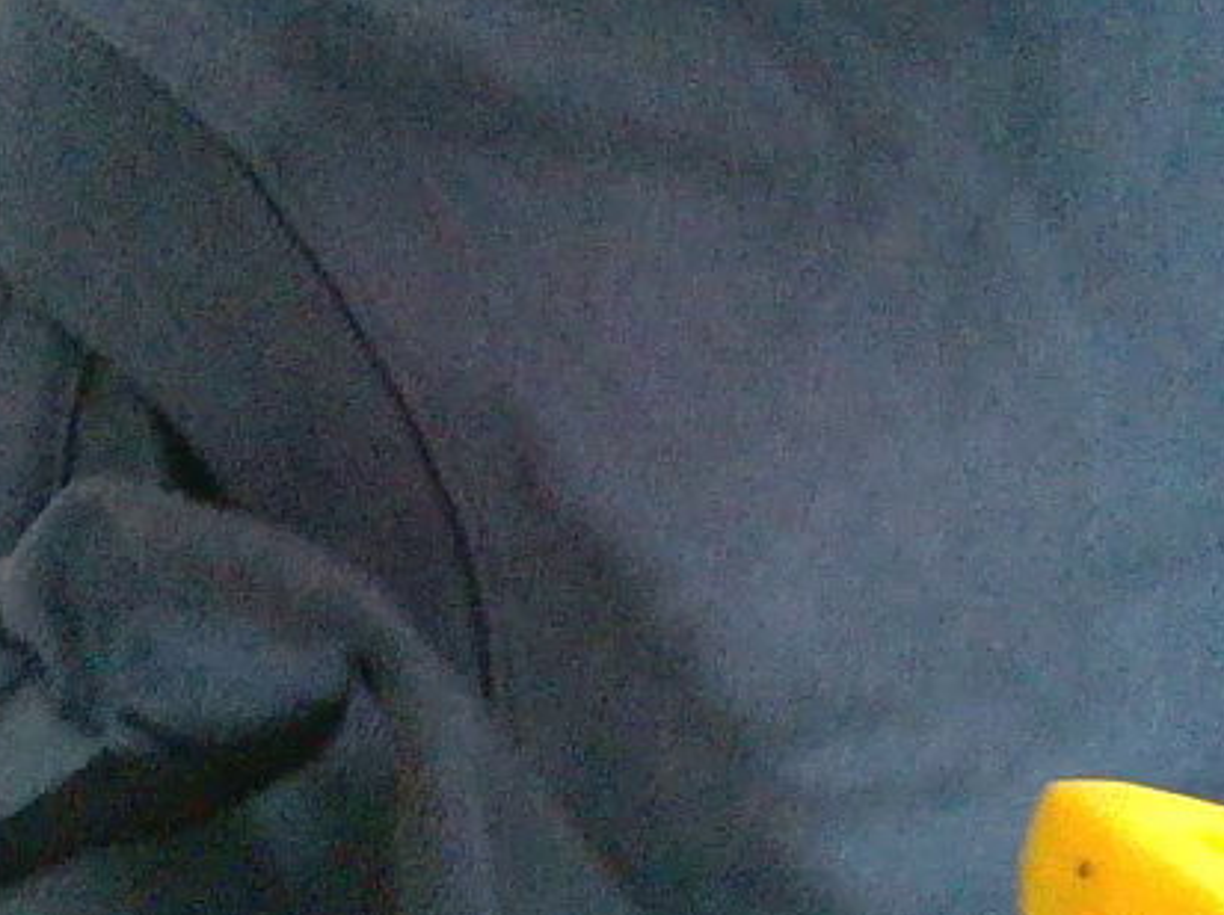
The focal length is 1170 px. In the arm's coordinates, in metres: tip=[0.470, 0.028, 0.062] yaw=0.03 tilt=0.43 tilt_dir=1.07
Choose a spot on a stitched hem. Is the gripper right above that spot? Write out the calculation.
Stitched hem: at (235, 356)
Where the gripper would land: (402, 732)
Gap right in the image ≈ -0.015 m
Gap up in the image ≈ 0.038 m
Image right, in the arm's axes = (cos(yaw), sin(yaw)) = (cos(0.03), sin(0.03)) = (1.000, 0.030)
Image up, in the arm's axes = (-sin(yaw), cos(yaw)) = (-0.030, 1.000)
Move = gap right × image right + gap up × image up = -0.015 × (1.000, 0.030) + 0.038 × (-0.030, 1.000) = (-0.016, 0.038) m
Target = tip + move = (0.470, 0.028) + (-0.016, 0.038) = (0.454, 0.066) m
Length of the move = √((-0.016)² + 0.038²) = 0.041 m
Lined up (within 0.02 m)? 0.041 ≥ 0.02, so no
